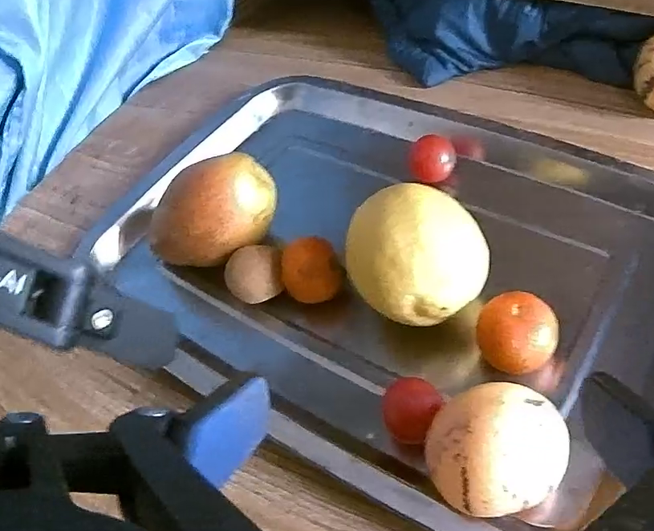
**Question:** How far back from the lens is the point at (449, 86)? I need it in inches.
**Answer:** Roughly 14.3 in.

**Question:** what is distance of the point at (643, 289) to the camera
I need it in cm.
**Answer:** That's 23.4 cm.

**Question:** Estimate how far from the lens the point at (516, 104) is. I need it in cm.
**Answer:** It's 33.8 cm away.

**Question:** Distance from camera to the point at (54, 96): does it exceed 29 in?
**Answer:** No

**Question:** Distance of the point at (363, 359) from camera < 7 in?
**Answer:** No

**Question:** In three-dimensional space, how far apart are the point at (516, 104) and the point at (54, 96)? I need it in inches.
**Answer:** About 12.3 in, straight-line.

